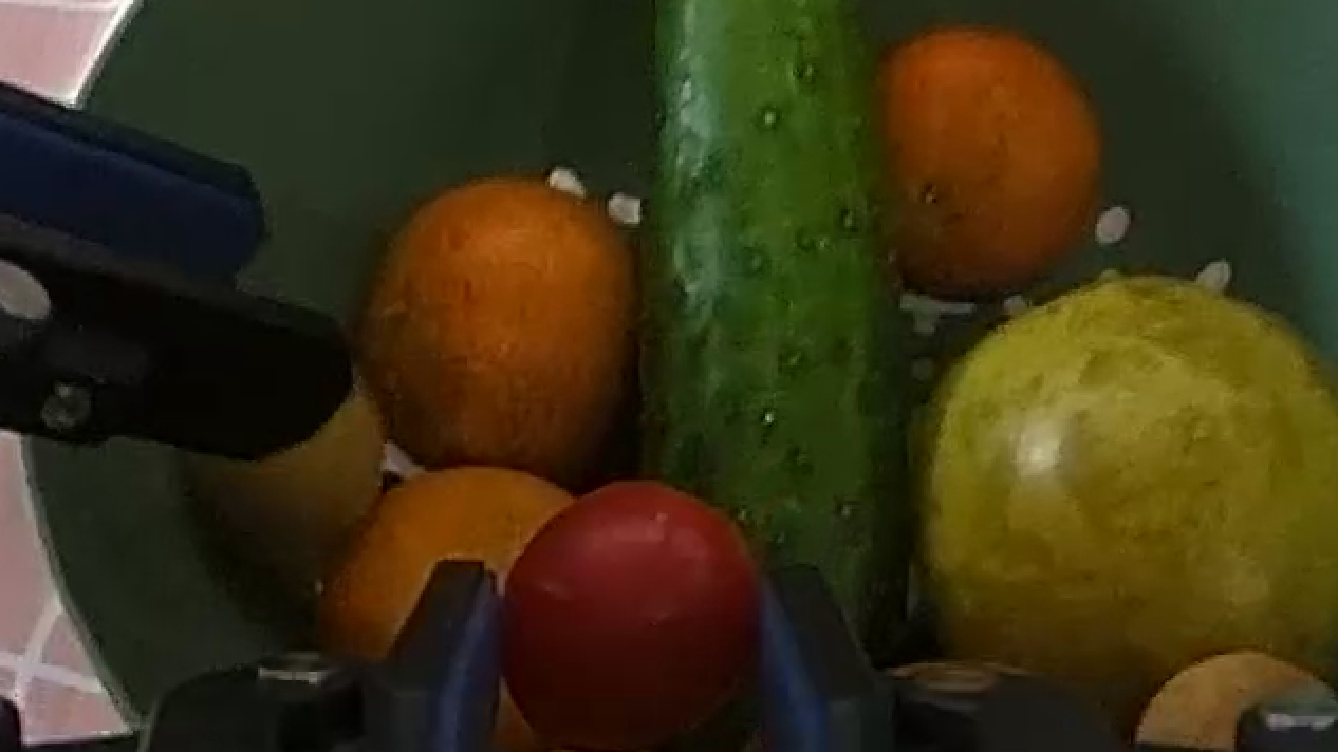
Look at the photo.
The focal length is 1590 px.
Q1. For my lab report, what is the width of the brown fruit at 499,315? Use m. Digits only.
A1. 0.039

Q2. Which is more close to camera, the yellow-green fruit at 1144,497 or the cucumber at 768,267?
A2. yellow-green fruit

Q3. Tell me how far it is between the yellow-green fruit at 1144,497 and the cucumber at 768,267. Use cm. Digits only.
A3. 5.7

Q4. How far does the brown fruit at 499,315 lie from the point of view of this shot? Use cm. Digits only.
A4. 21.2

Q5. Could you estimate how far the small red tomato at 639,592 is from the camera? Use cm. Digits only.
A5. 12.9

